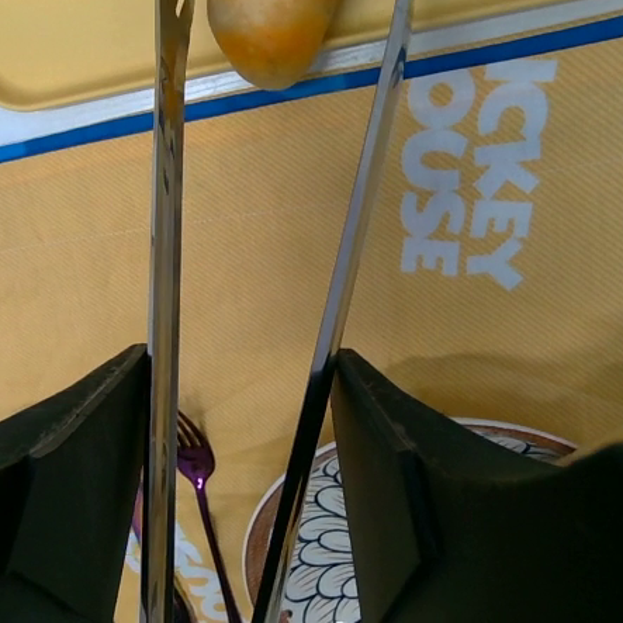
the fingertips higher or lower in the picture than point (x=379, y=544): higher
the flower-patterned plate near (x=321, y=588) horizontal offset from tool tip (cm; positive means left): -4
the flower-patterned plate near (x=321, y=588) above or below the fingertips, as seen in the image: below
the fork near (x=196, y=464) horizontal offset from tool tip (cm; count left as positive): 3
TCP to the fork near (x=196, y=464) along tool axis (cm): 4
